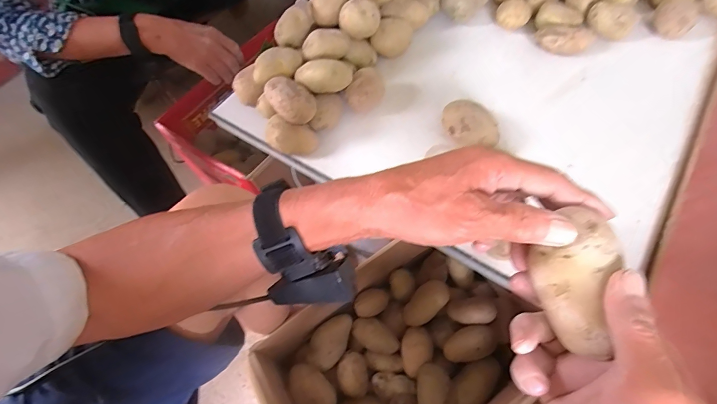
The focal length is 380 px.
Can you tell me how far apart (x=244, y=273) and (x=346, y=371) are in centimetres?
40.7

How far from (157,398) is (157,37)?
0.48 m

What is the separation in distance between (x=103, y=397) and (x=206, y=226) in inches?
7.67

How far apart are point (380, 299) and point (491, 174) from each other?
0.47 meters

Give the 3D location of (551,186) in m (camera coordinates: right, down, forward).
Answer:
(0.127, -0.010, 0.249)

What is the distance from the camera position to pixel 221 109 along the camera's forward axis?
1.891ft

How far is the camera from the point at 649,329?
207 millimetres

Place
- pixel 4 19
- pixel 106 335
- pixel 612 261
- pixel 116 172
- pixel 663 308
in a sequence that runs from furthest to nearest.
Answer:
1. pixel 116 172
2. pixel 4 19
3. pixel 663 308
4. pixel 106 335
5. pixel 612 261

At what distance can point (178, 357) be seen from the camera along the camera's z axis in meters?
0.36

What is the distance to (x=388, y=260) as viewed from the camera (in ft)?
2.09

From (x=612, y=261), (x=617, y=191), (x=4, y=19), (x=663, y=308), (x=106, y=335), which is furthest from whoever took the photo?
(x=4, y=19)

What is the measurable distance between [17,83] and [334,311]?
1254 millimetres

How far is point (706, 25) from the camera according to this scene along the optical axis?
57.3 cm

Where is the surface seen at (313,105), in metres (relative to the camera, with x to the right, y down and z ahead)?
(-0.056, -0.121, 0.476)

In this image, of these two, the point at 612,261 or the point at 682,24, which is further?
the point at 682,24

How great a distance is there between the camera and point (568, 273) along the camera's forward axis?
0.790 feet

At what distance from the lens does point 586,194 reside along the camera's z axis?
25.2 cm

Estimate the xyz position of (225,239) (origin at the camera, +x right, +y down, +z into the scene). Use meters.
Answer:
(-0.095, 0.027, 0.272)

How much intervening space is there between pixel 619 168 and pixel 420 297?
0.34 metres

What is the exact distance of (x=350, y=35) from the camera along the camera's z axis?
549mm

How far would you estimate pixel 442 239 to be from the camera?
0.24 meters

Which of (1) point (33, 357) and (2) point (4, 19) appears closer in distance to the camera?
(1) point (33, 357)
